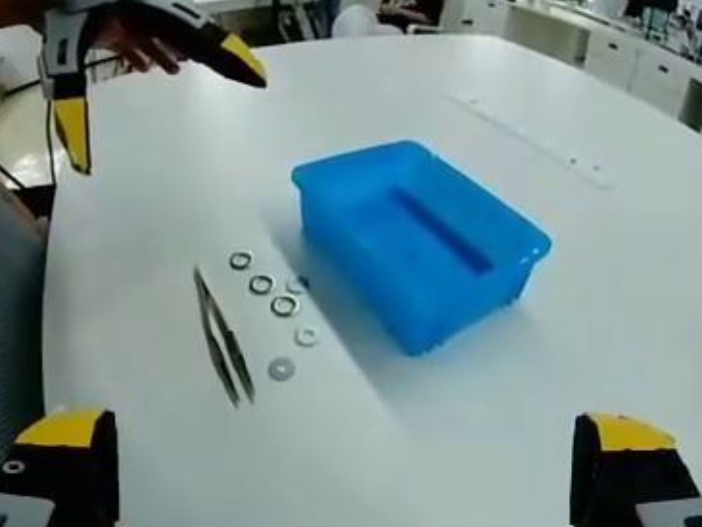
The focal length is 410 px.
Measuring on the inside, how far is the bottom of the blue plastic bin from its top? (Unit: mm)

51 mm

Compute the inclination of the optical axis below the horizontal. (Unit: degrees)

43°

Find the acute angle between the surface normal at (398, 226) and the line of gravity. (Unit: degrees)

1°

